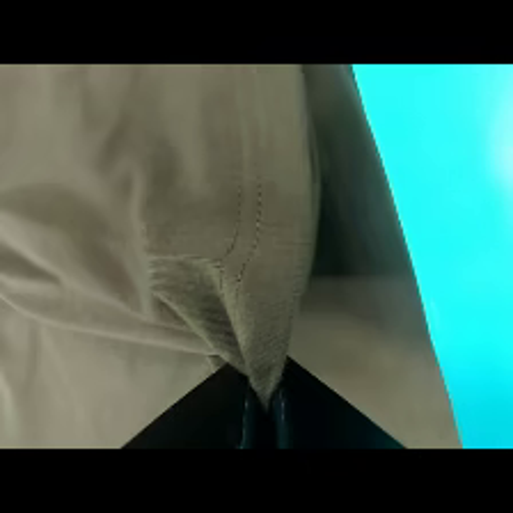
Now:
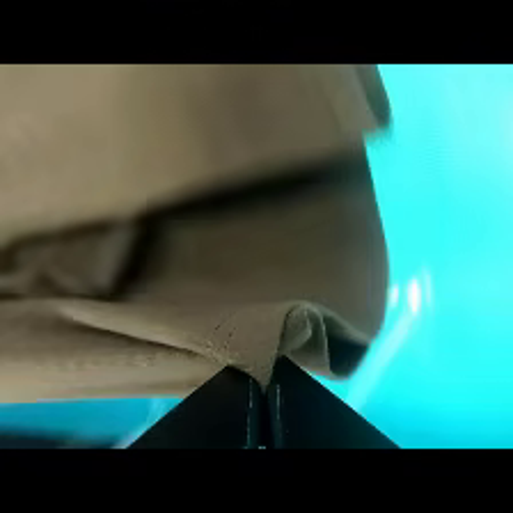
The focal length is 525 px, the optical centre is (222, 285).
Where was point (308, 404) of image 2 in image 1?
on the gripper
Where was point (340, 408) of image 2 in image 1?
on the gripper
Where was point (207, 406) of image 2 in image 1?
on the gripper
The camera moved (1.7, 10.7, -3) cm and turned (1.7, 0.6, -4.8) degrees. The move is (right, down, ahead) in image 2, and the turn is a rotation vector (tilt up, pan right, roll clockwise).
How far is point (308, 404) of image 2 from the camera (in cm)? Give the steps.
Match in image 1: it moves with the camera, so can't triangulate
Depth by eye ≈ 12.1 cm
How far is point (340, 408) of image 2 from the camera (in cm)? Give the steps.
Match in image 1: it moves with the camera, so can't triangulate
Depth by eye ≈ 11.8 cm
